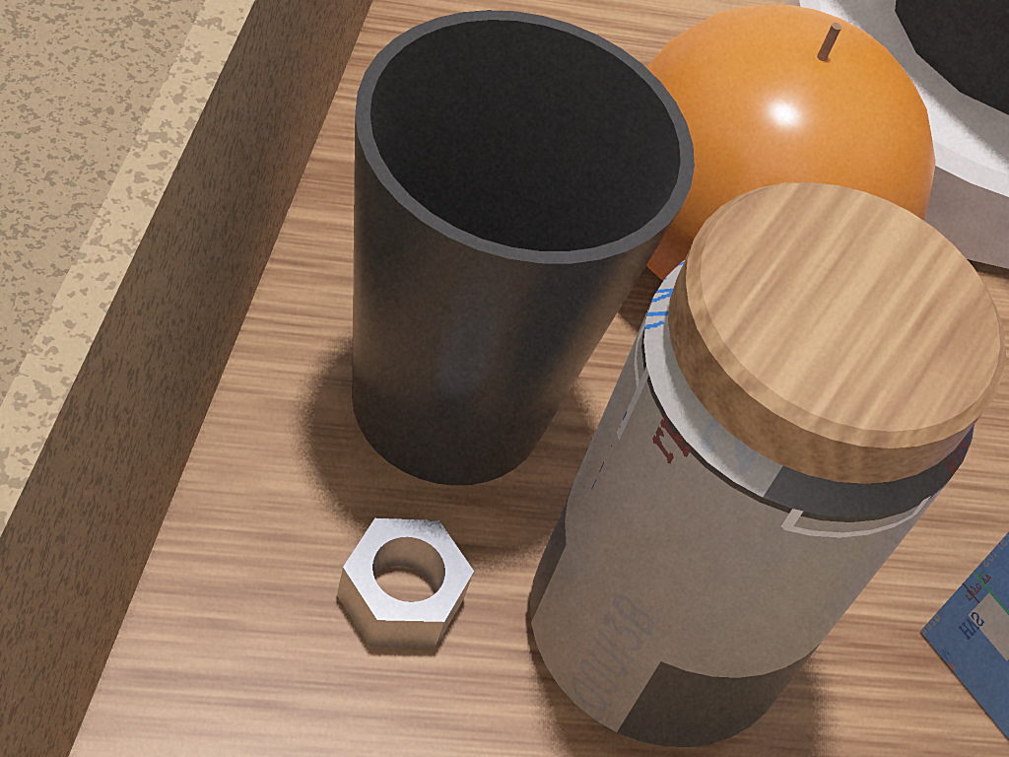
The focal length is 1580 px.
The distance between the lens and the jar at pixel 761,457 is 26.9 centimeters.
Seen from the camera, the nut at pixel 415,553 lies at a depth of 36.5 centimeters.
From the viewpoint of this photo, the surface at 252,585 is 36.0 centimeters away.
Measured in 3D, the distance from the surface at 651,97 to the jar at pixel 761,457 is 10.0 centimeters.
When the cup at pixel 511,175 and the surface at 773,519 are compared by distance to the camera, the closer is the surface at 773,519.
As the crow flies, the cup at pixel 511,175 to the nut at pixel 415,553 is 9.1 centimeters.
The distance between the lens and the surface at 402,278 is 32.1 centimeters.
